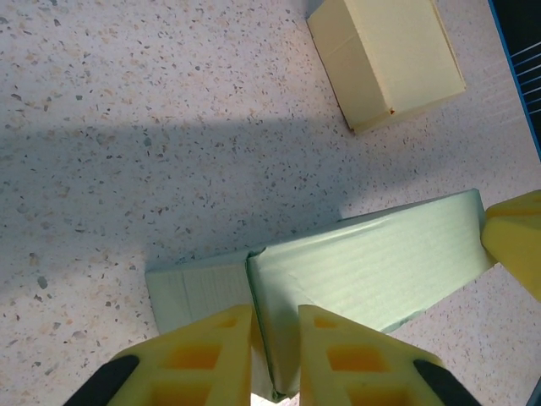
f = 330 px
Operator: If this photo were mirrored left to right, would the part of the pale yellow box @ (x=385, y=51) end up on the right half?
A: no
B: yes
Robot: A
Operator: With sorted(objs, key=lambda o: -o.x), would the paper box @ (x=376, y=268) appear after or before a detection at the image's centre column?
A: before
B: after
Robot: A
